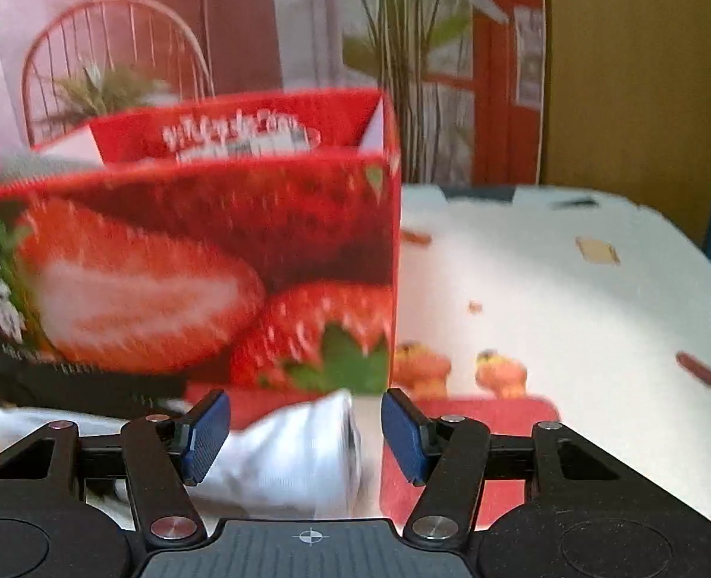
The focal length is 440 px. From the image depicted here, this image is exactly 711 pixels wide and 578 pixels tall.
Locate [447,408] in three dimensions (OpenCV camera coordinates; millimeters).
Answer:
(51, 64, 232)

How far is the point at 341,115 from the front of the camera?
0.38m

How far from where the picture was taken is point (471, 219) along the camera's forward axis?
0.46 meters

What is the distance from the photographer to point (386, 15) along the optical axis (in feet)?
1.85

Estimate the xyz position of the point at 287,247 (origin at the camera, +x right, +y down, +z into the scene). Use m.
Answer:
(-0.030, -0.018, 0.193)

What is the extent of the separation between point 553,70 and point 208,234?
61.3 centimetres

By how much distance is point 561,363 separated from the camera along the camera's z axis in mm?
258

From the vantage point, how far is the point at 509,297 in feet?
1.07

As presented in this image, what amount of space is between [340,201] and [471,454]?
12.5 cm

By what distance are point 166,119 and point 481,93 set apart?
458 mm

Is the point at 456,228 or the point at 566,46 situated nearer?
the point at 456,228

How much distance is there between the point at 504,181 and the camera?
675mm

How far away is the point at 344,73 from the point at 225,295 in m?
0.53

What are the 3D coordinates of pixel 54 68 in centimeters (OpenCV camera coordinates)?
(-55.1, -42.0, 61.4)

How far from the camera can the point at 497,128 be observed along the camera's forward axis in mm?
635

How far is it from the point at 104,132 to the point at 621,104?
28.31 inches

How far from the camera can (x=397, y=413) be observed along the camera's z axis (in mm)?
111

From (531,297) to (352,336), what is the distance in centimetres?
17.5

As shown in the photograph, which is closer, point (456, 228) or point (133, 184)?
point (133, 184)

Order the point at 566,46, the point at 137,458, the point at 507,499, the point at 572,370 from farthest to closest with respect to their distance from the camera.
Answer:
the point at 566,46
the point at 572,370
the point at 507,499
the point at 137,458

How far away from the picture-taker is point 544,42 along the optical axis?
1.815ft

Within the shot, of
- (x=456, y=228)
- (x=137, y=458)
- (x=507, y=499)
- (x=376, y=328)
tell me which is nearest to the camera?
(x=137, y=458)
